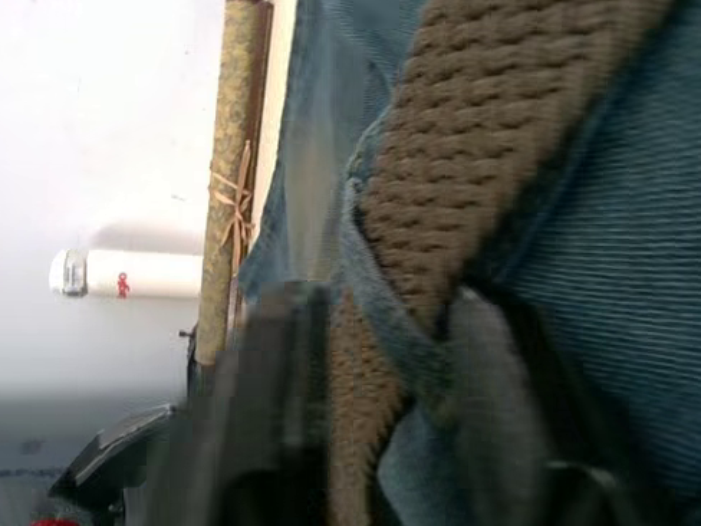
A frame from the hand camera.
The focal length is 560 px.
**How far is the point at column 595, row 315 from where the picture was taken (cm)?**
The point at column 595, row 315 appears at a camera distance of 8.2 cm.

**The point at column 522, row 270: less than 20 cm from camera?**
Yes

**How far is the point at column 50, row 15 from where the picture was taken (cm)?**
The point at column 50, row 15 lies at roughly 59.5 cm from the camera.

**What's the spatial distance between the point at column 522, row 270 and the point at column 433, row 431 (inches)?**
The point at column 433, row 431 lies at a distance from the point at column 522, row 270 of about 1.2 in.

